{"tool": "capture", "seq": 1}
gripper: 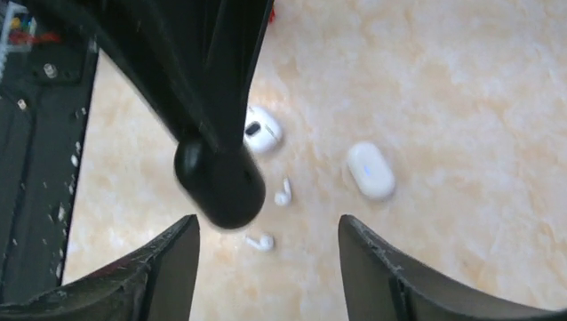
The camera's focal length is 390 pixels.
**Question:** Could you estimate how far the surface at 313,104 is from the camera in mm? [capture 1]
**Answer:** 463

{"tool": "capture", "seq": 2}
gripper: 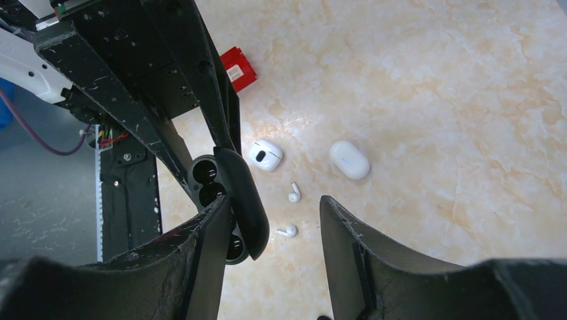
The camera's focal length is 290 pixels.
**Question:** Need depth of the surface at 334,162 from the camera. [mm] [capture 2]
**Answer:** 455

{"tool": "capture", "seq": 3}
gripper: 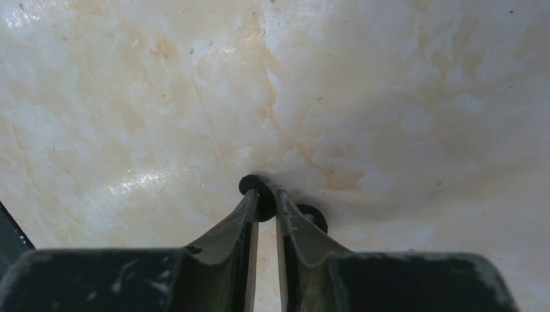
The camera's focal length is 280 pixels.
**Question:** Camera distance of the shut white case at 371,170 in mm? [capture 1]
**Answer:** 416

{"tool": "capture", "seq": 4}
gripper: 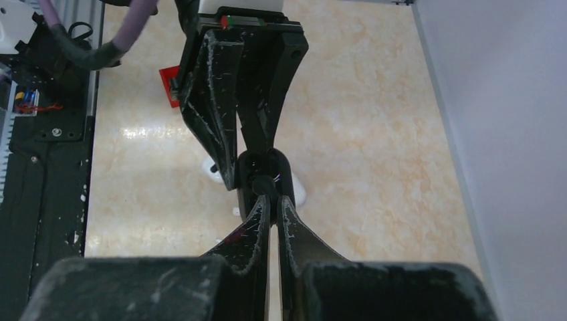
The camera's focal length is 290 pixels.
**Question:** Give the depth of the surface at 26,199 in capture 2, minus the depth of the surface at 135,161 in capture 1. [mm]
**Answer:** 133

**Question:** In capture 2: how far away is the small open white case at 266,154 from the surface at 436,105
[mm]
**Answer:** 273

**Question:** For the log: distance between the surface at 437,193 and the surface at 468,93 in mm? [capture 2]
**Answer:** 162

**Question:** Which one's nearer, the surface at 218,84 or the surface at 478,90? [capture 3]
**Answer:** surface at 478,90

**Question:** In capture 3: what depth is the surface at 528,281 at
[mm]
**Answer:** 144

